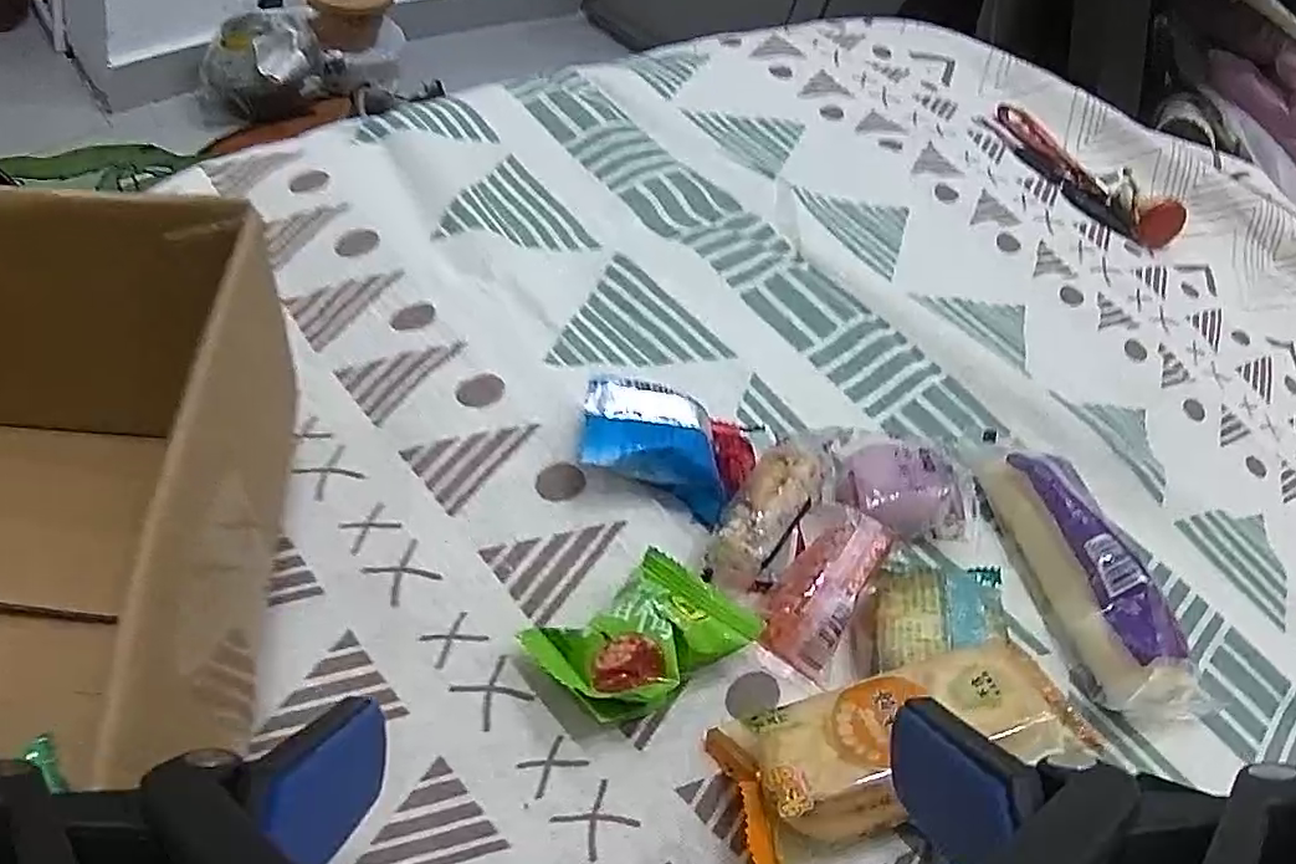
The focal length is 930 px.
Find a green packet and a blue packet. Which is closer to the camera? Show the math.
Green packet: pixel (638, 644), depth ≈ 24.1 cm
Blue packet: pixel (650, 439), depth ≈ 28.7 cm
Comparison: 24.1 < 28.7
Closer to the camera: green packet
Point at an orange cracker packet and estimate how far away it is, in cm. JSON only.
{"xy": [821, 756], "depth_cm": 22.4}
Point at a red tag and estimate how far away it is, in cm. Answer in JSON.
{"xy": [1161, 223], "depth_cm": 52.5}
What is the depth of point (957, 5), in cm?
78.1
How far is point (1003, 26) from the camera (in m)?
0.708
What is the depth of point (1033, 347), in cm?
41.5
